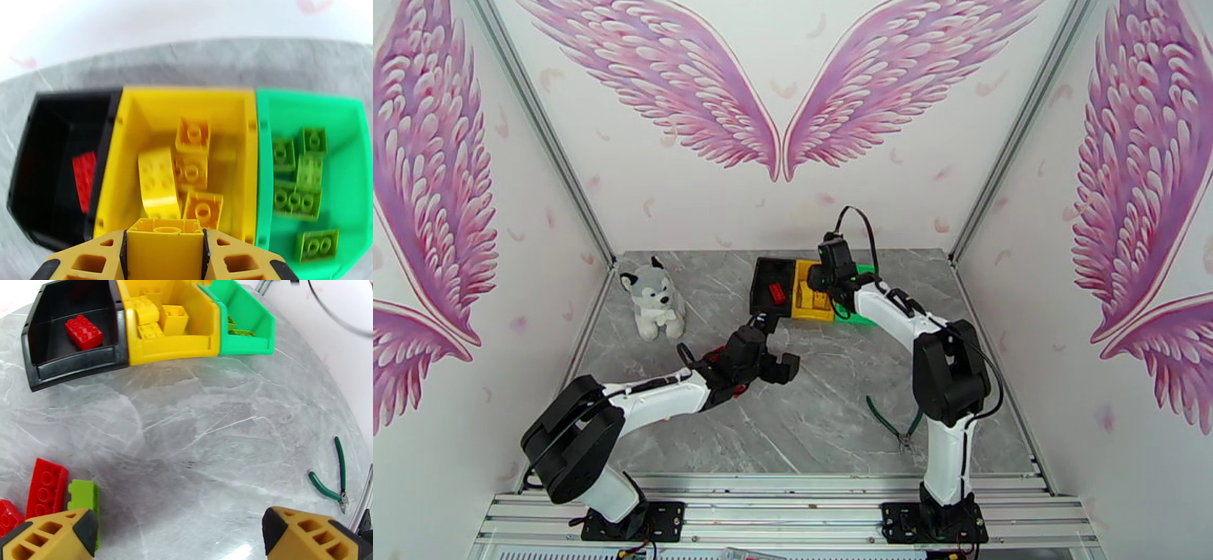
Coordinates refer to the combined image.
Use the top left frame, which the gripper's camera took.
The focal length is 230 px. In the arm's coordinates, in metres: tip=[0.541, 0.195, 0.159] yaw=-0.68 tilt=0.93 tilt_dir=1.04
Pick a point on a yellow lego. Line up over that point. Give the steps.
Yellow lego: at (165, 245)
Going straight down, the gripper lands at: (168, 241)
Offset right in the image ≈ 0.002 m
Offset up in the image ≈ -0.001 m
Image right, in the arm's axes = (cos(yaw), sin(yaw)) = (cos(-0.68), sin(-0.68)) = (0.778, -0.629)
Image up, in the arm's axes = (-sin(yaw), cos(yaw)) = (0.629, 0.778)
Move = offset right · image right + offset up · image up = 0.002 · (0.778, -0.629) + (-0.001) · (0.629, 0.778) = (0.001, -0.002) m
New position = tip + move = (0.541, 0.195) + (0.001, -0.002) = (0.542, 0.193) m
Distance to move = √(0.001² + (-0.002)²) = 0.002 m
Lined up to begin with (within 0.02 m)? 0.002 < 0.02, so yes
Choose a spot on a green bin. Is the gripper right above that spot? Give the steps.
Green bin: at (319, 112)
Going straight down, the gripper lands at: (168, 241)
Offset right in the image ≈ 0.133 m
Offset up in the image ≈ 0.092 m
Image right, in the arm's axes = (cos(yaw), sin(yaw)) = (cos(-0.68), sin(-0.68)) = (0.778, -0.629)
Image up, in the arm's axes = (-sin(yaw), cos(yaw)) = (0.629, 0.778)
Move = offset right · image right + offset up · image up = 0.133 · (0.778, -0.629) + 0.092 · (0.629, 0.778) = (0.161, -0.012) m
New position = tip + move = (0.541, 0.195) + (0.161, -0.012) = (0.702, 0.183) m
Distance to move = √(0.161² + (-0.012)²) = 0.161 m
Lined up (within 0.02 m)? 0.161 ≥ 0.02, so no
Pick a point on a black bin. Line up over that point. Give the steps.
Black bin: at (46, 151)
Going straight down, the gripper lands at: (168, 241)
Offset right in the image ≈ -0.170 m
Offset up in the image ≈ 0.090 m
Image right, in the arm's axes = (cos(yaw), sin(yaw)) = (cos(-0.68), sin(-0.68)) = (0.778, -0.629)
Image up, in the arm's axes = (-sin(yaw), cos(yaw)) = (0.629, 0.778)
Move = offset right · image right + offset up · image up = -0.170 · (0.778, -0.629) + 0.090 · (0.629, 0.778) = (-0.076, 0.177) m
New position = tip + move = (0.541, 0.195) + (-0.076, 0.177) = (0.465, 0.372) m
Distance to move = √((-0.076)² + 0.177²) = 0.193 m
Lined up to begin with (within 0.02 m)? 0.193 ≥ 0.02, so no
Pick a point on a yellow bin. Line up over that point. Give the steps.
Yellow bin: at (157, 110)
Going straight down, the gripper lands at: (168, 241)
Offset right in the image ≈ -0.025 m
Offset up in the image ≈ 0.116 m
Image right, in the arm's axes = (cos(yaw), sin(yaw)) = (cos(-0.68), sin(-0.68)) = (0.778, -0.629)
Image up, in the arm's axes = (-sin(yaw), cos(yaw)) = (0.629, 0.778)
Move = offset right · image right + offset up · image up = -0.025 · (0.778, -0.629) + 0.116 · (0.629, 0.778) = (0.054, 0.106) m
New position = tip + move = (0.541, 0.195) + (0.054, 0.106) = (0.595, 0.301) m
Distance to move = √(0.054² + 0.106²) = 0.119 m
Lined up to begin with (within 0.02 m)? 0.119 ≥ 0.02, so no
